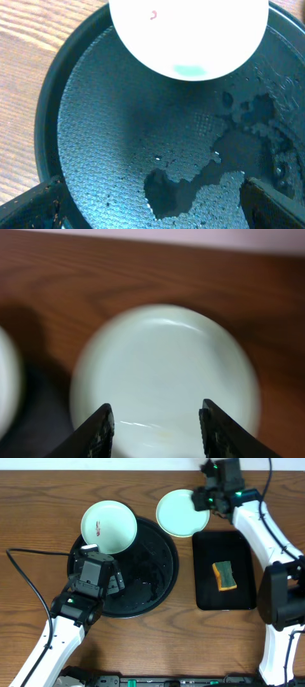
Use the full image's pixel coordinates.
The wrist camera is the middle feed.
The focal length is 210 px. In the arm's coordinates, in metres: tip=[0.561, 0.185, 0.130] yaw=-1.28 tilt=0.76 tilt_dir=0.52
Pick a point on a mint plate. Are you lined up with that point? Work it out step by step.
Mint plate: pixel (166, 363)
Where the gripper would land, going straight down: (178, 413)
Offset right in the picture: about -0.013 m
Offset up in the picture: about 0.054 m
Picture right, in the arm's axes = (cos(yaw), sin(yaw)) = (cos(-1.28), sin(-1.28)) = (0.287, -0.958)
Picture up, in the arm's axes = (-sin(yaw), cos(yaw)) = (0.958, 0.287)
Move = offset right * picture right + offset up * picture up = -0.013 * (0.287, -0.958) + 0.054 * (0.958, 0.287) = (0.048, 0.028) m
Goal = tip + move = (0.561, 0.185) + (0.048, 0.028) = (0.609, 0.213) m
Distance to move = sqrt(0.048^2 + 0.028^2) = 0.056 m
Lined up (within 0.02 m)? 0.056 >= 0.02, so no
